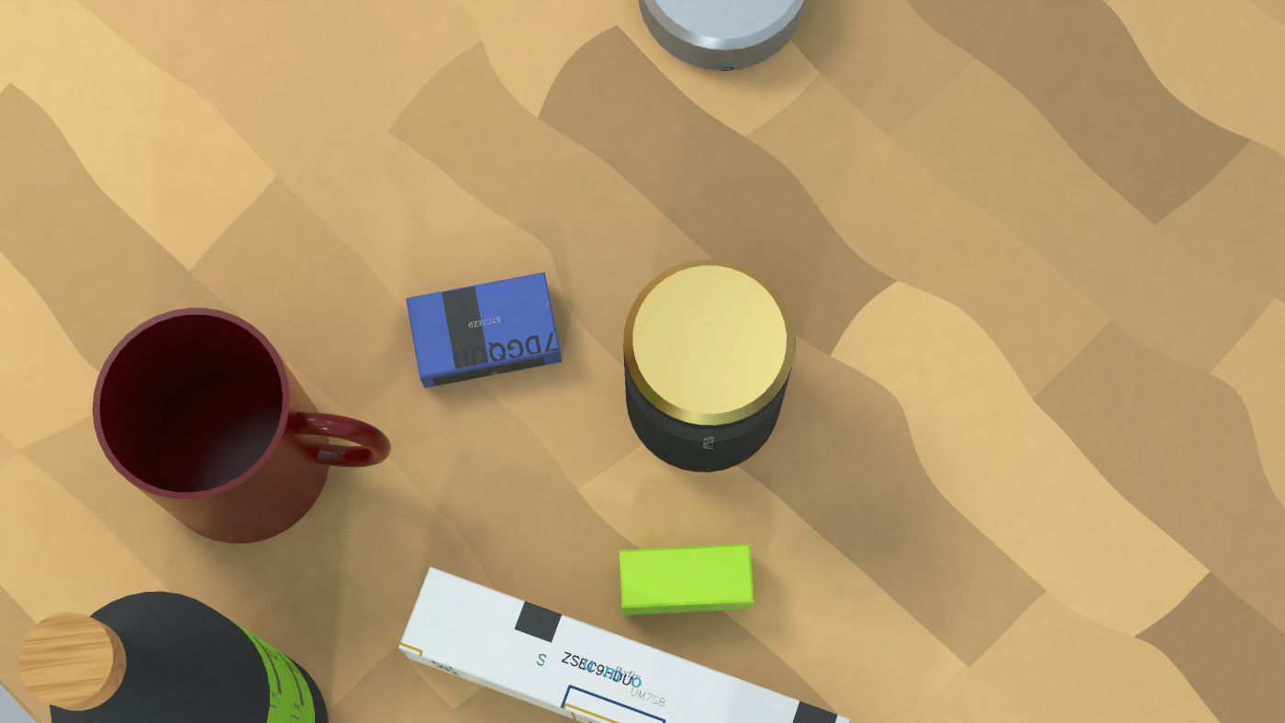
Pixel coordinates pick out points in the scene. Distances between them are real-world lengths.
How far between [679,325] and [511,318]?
0.121 metres

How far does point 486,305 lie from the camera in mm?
973

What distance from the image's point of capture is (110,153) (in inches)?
40.02

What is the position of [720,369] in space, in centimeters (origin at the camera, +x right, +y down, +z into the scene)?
(3.3, 0.3, 87.4)

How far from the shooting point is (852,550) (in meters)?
0.965

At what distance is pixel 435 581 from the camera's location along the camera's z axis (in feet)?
3.008

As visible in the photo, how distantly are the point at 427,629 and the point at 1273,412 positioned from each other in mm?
415

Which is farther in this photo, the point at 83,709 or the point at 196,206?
the point at 196,206

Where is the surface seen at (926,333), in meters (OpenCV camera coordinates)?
(0.138, -0.014, 0.992)

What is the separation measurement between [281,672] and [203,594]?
0.437 ft

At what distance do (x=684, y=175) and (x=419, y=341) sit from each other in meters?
0.157

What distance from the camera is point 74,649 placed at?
0.655 m

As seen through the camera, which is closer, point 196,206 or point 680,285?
point 680,285

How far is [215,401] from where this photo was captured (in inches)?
38.60

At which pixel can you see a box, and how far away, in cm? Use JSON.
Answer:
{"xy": [483, 329], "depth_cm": 97.0}

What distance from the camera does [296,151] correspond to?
3.334ft

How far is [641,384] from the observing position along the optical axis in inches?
34.45

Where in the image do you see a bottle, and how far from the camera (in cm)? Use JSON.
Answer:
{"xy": [162, 667], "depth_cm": 71.8}

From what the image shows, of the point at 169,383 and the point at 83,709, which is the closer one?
the point at 83,709
